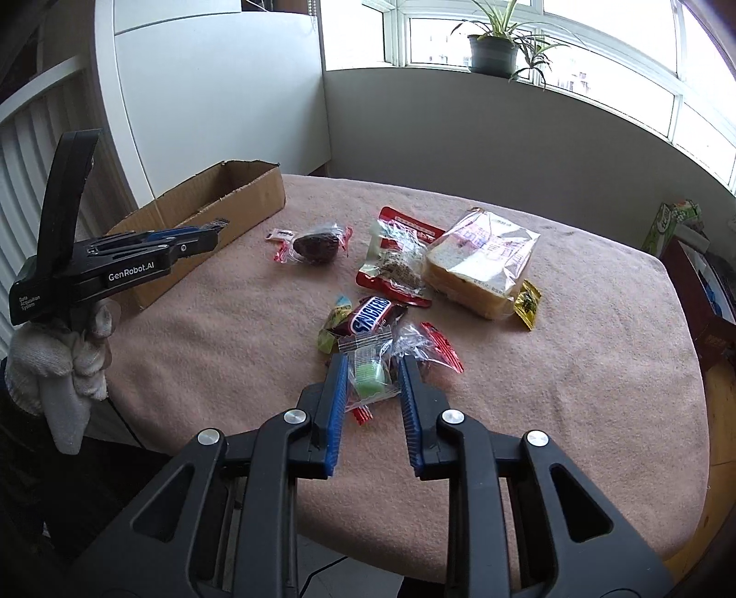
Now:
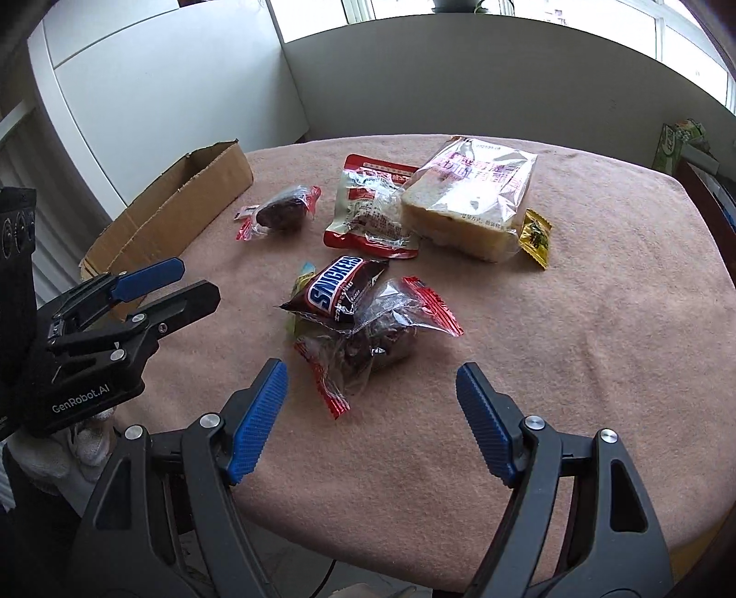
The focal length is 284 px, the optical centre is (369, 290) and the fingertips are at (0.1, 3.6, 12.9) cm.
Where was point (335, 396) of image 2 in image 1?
[361, 408]
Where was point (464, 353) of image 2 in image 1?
[461, 386]
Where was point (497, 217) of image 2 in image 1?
[501, 285]
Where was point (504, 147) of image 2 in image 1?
[514, 225]
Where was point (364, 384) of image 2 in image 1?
[384, 401]
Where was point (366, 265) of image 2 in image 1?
[393, 307]
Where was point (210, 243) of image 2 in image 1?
[241, 255]
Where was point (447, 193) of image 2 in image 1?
[464, 259]
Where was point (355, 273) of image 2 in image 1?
[387, 313]
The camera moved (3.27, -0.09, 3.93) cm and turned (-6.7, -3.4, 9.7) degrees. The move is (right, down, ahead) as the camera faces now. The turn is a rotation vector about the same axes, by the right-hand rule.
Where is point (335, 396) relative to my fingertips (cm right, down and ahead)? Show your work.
In image 1: (361, 408)
Lens distortion: small
Corrected for the turn = (361, 408) rotated by (6.7, 3.4, -9.7) degrees = (394, 369)
Shift in x = 394 - 335 = 59 px
Pixels from centre = 394 - 369 = 25 px
Depth = (focal length * move right - pixels from centre * move ahead) / shift = (284 * 3.27 - 25 * 3.93) / 59 = (928.68 - 98.25) / 59 = 830.43 / 59 = 14.1 cm
Right of the camera ≈ -1.8 cm
Down from the camera ≈ 5.6 cm
From the fingertips = (right, down, depth) - fingertips = (-1.8, 5.6, 14.1) - (0.1, 3.6, 12.9) = (-1.9, 2.0, 1.2) cm
Is that point where the fingertips would close? no
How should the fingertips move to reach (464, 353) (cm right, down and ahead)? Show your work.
In image 1: (461, 386)
Lens distortion: too large to triangulate
Estimated depth ≈ 14.5 cm
Right of the camera ≈ 5.1 cm
Down from the camera ≈ 3.4 cm
From the fingertips = (right, down, depth) - fingertips = (5.1, 3.4, 14.5) - (0.1, 3.6, 12.9) = (5.0, -0.2, 1.6) cm
Is that point where the fingertips would close? no
